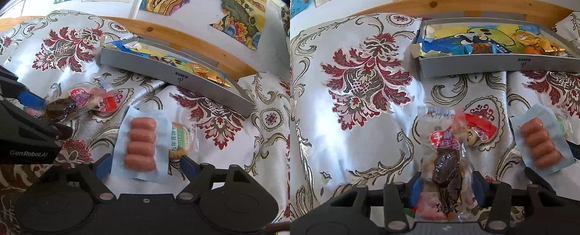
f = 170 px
Measured point to point, the flowered satin cloth at column 358, row 112 and the grey tray at column 503, row 64 are 23.1 cm apart.
Measured point to point, point column 553, row 115 and point column 449, row 51 are 22.7 cm apart.
Measured point to point, point column 454, row 25 and point column 405, row 88 are 28.3 cm apart.
Measured point to point, point column 562, row 55 and point column 477, row 73 are 18.0 cm apart.
Comparing point column 553, row 115 and the flowered satin cloth at column 358, row 112, the smaller distance from the camera belongs to point column 553, row 115.
